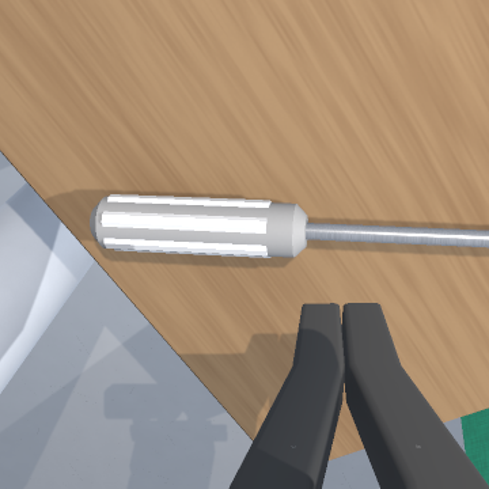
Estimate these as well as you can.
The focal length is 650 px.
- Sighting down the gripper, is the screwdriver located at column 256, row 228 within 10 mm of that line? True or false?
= false
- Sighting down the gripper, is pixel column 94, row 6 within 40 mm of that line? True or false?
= false
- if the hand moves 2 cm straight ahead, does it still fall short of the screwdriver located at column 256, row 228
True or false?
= true
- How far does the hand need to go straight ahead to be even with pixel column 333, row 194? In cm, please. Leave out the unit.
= 5.5
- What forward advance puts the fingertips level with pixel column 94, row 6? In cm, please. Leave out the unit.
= 6.7
